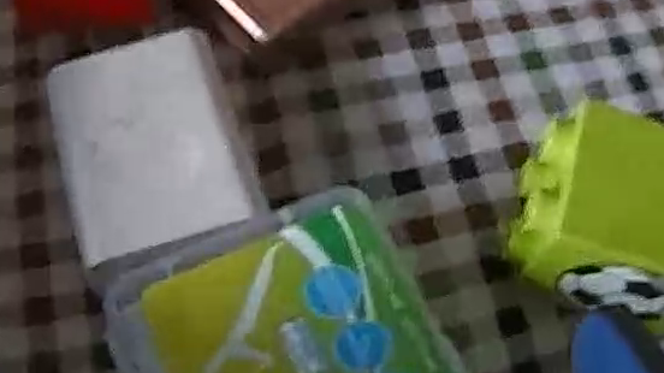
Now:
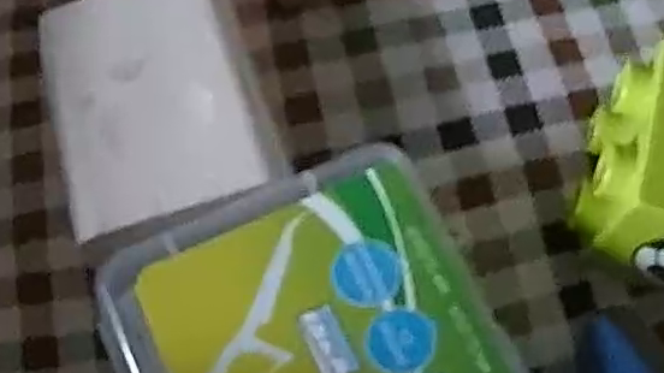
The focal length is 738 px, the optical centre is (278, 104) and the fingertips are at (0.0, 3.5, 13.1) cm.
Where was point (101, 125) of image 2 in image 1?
[103, 168]
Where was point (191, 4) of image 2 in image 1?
[182, 65]
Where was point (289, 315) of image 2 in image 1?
[270, 325]
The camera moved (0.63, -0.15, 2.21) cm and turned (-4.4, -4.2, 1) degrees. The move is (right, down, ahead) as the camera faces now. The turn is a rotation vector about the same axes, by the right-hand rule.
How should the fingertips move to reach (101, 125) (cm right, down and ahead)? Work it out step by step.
In image 1: (103, 168)
Lens distortion: small
Corrected for the turn = (103, 168) rotated by (4.4, 4.2, -1) degrees = (160, 113)
Shift in x = 160 − 101 = 59 px
Pixels from centre = 160 − 278 = -118 px
Depth = (focal length × move right − pixels from centre × move ahead) ÷ shift = (738 × 0.63 − (-118) × 2.21) ÷ 59 = (464.94 − (-260.78)) ÷ 59 = 725.72 ÷ 59 = 12.3 cm
Right of the camera = (x − centre x) × depth ÷ focal length = (101 − 278) × 12.3 ÷ 738 = -2.9 cm
Down from the camera = (y − centre y) × depth ÷ focal length = (125 − 104) × 12.3 ÷ 738 = 0.4 cm
From the fingertips = (right, down, depth) − fingertips = (-2.9, 0.4, 12.3) − (0.0, 3.5, 13.1) = (-2.9, -3.1, -0.8) cm
Between the fingers? no
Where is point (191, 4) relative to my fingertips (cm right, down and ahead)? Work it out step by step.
In image 1: (182, 65)
Lens distortion: small
Corrected for the turn = (182, 65) rotated by (4.4, 4.2, -1) degrees = (235, 9)
Shift in x = 235 − 191 = 44 px
Pixels from centre = 235 − 278 = -43 px
Depth = (focal length × move right − pixels from centre × move ahead) ÷ shift = (738 × 0.63 − (-43) × 2.21) ÷ 44 = (464.94 − (-95.03)) ÷ 44 = 559.97 ÷ 44 = 12.7 cm
Right of the camera = (x − centre x) × depth ÷ focal length = (191 − 278) × 12.7 ÷ 738 = -1.5 cm
Down from the camera = (y − centre y) × depth ÷ focal length = (4 − 104) × 12.7 ÷ 738 = -1.7 cm
From the fingertips = (right, down, depth) − fingertips = (-1.5, -1.7, 12.7) − (0.0, 3.5, 13.1) = (-1.5, -5.2, -0.4) cm
Between the fingers? no
